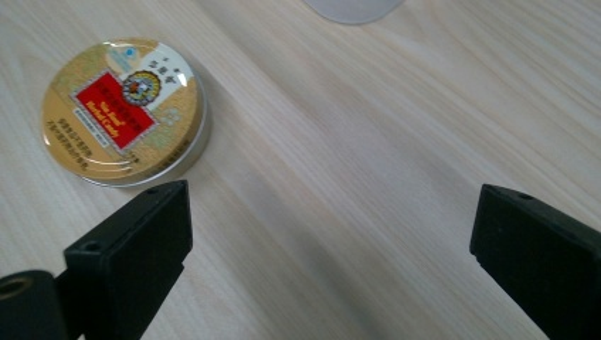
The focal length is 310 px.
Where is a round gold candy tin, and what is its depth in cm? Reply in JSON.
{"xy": [126, 114], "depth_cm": 13.4}
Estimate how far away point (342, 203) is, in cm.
14.5
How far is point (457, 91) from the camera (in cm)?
16.1
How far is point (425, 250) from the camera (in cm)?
13.9
